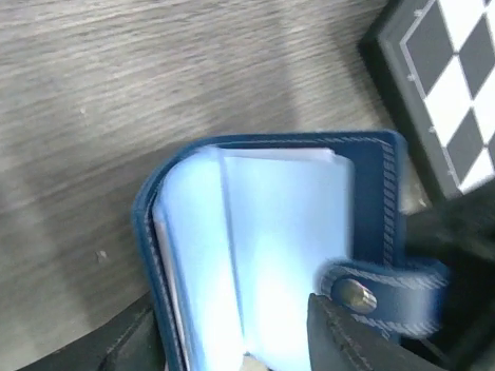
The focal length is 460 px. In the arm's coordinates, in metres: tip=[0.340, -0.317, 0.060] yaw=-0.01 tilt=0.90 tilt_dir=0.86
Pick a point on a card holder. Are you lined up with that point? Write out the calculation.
Card holder: at (272, 222)
Going straight down, the gripper lands at: (218, 292)
Gap right in the picture: about 0.019 m
Gap up in the picture: about 0.023 m
Picture right, in the arm's axes = (cos(yaw), sin(yaw)) = (cos(-0.01), sin(-0.01)) = (1.000, -0.010)
Picture up, in the arm's axes = (-sin(yaw), cos(yaw)) = (0.010, 1.000)
Move = gap right * picture right + gap up * picture up = 0.019 * (1.000, -0.010) + 0.023 * (0.010, 1.000) = (0.019, 0.023) m
Goal = tip + move = (0.340, -0.317) + (0.019, 0.023) = (0.359, -0.294) m
Distance to move = sqrt(0.019^2 + 0.023^2) = 0.030 m
Lined up (within 0.02 m)? 0.030 >= 0.02, so no
